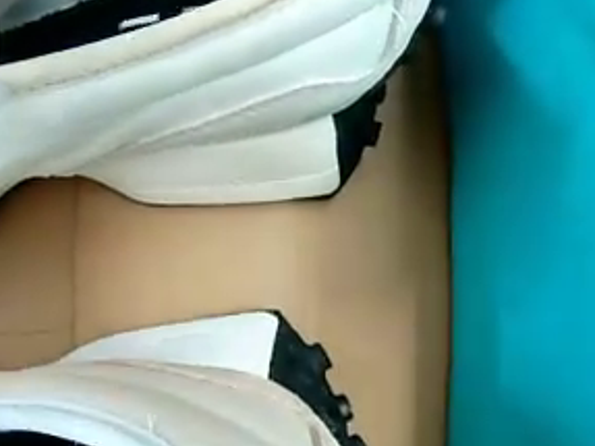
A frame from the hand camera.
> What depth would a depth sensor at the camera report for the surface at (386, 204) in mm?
166 mm
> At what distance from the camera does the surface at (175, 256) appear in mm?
154 mm
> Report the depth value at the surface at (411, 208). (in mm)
167 mm
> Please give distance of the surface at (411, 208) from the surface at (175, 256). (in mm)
90 mm
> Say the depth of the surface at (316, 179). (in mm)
150 mm
